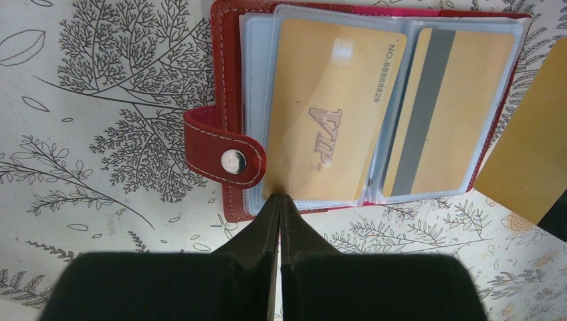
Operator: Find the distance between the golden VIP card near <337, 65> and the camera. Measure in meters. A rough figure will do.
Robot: Roughly 0.12 meters
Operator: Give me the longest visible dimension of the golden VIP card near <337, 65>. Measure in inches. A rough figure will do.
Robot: Roughly 3 inches
